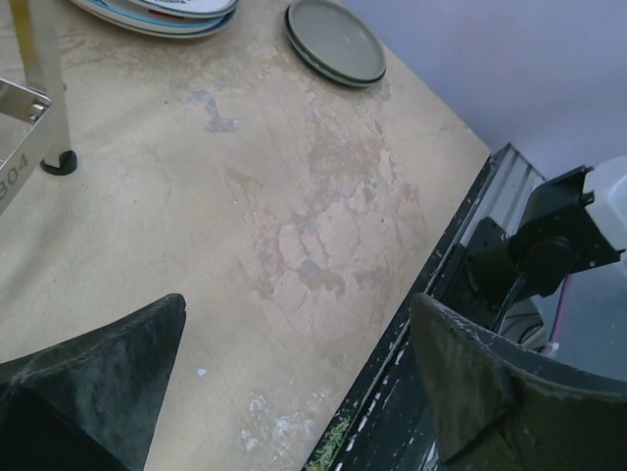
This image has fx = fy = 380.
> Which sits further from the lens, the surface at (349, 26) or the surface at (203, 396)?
surface at (349, 26)
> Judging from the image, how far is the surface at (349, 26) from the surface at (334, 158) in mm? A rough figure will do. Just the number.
233
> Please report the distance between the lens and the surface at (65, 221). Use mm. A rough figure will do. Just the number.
265
